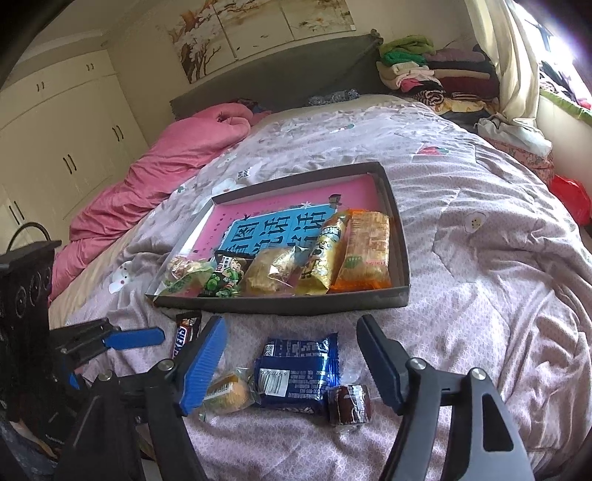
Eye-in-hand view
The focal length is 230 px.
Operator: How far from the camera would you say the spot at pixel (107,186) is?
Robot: 1.737 m
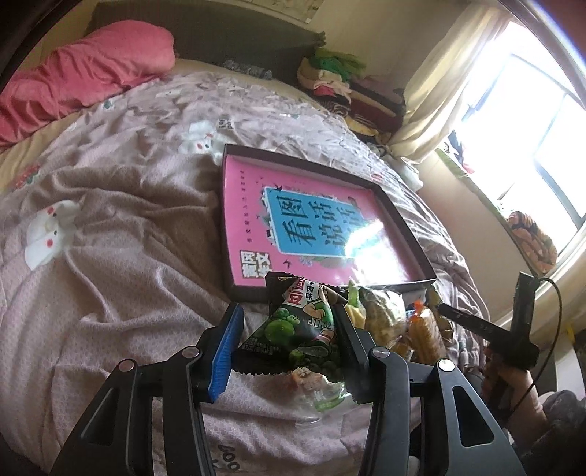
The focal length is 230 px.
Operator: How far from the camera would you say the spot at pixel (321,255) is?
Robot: 0.260 m
